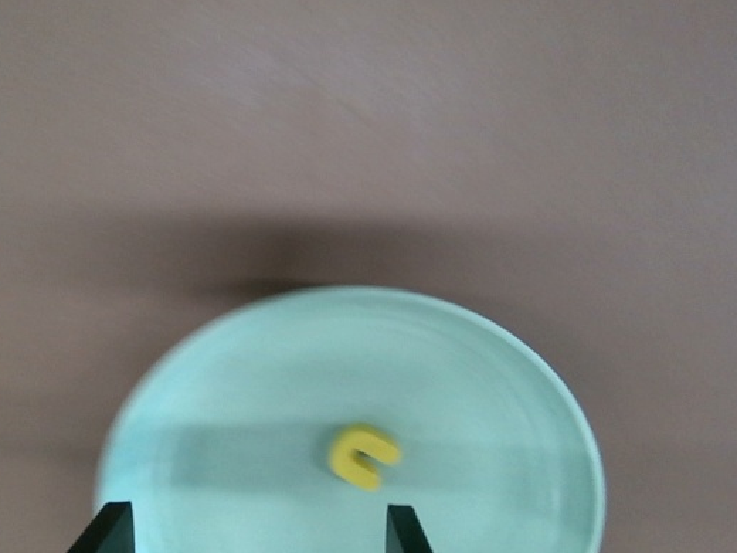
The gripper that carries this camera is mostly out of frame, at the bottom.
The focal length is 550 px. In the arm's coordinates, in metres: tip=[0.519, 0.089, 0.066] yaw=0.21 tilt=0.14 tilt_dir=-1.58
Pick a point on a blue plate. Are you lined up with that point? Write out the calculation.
Blue plate: pixel (260, 549)
Where the gripper would land: (277, 431)
Offset right in the image ≈ -0.009 m
Offset up in the image ≈ -0.058 m
Image right, in the arm's axes = (cos(yaw), sin(yaw)) = (cos(0.21), sin(0.21)) = (0.978, 0.208)
Image up, in the arm's axes = (-sin(yaw), cos(yaw)) = (-0.208, 0.978)
Move = offset right × image right + offset up × image up = -0.009 × (0.978, 0.208) + (-0.058) × (-0.208, 0.978) = (0.003, -0.059) m
Target = tip + move = (0.519, 0.089) + (0.003, -0.059) = (0.522, 0.030) m
Distance to move = √(0.003² + (-0.059)²) = 0.059 m
Lined up (within 0.02 m)? 0.059 ≥ 0.02, so no
